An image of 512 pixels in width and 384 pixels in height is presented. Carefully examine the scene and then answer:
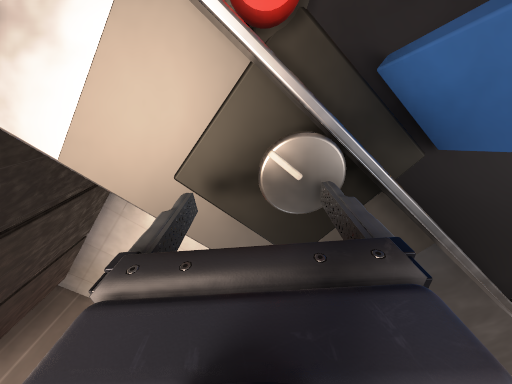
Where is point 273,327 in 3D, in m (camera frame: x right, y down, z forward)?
(0.005, 0.035, 0.048)

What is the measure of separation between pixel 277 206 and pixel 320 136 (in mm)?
70

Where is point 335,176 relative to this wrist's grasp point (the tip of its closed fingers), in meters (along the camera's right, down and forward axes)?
(0.067, -0.018, -0.007)

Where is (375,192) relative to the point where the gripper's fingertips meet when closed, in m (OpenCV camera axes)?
(0.125, -0.004, 0.031)

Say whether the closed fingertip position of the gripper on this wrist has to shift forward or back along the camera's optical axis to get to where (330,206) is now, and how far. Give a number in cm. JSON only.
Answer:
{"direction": "back", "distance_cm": 2.5}

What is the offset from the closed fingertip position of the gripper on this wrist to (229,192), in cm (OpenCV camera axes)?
(-2.9, -0.4, 3.2)

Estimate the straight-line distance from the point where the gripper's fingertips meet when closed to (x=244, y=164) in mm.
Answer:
39

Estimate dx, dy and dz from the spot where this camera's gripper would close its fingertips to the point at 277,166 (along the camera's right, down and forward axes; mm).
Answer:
(17, -26, -10)

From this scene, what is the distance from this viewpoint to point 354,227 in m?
0.103

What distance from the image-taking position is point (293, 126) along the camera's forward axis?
16.6 centimetres

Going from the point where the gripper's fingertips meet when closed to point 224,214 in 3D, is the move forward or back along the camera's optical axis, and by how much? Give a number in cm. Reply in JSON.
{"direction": "forward", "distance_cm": 5.2}

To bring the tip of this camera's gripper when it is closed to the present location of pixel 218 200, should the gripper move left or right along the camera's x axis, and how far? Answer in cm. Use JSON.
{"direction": "left", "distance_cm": 4.2}

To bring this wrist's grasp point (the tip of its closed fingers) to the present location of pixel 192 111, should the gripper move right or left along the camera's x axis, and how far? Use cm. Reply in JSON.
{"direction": "left", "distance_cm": 5.8}

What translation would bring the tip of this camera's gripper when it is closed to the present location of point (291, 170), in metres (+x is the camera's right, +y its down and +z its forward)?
(0.028, -0.022, -0.014)

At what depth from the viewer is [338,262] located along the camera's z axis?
0.065m

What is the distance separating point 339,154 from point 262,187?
6.8 centimetres

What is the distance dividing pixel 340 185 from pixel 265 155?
0.232 ft

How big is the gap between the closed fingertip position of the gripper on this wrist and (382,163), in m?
0.128

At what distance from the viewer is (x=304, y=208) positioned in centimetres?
17.2

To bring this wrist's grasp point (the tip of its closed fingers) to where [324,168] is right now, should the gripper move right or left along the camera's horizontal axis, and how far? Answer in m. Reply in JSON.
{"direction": "right", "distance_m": 0.056}
